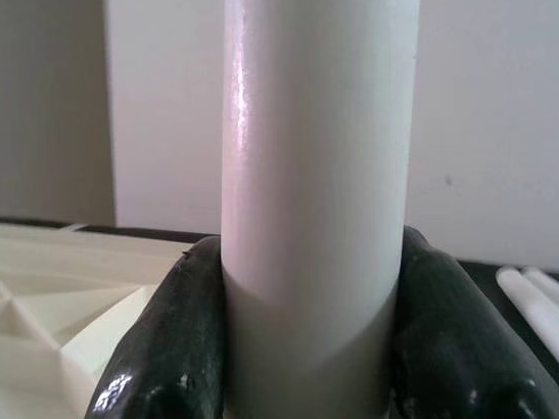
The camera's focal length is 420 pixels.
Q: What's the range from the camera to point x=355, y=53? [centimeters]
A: 6.2
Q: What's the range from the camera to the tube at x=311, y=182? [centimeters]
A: 6.3
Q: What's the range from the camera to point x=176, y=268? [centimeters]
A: 7.4
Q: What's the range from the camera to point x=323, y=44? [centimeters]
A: 6.1
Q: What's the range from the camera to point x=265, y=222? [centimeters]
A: 6.6
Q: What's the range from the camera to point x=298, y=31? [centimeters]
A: 6.1
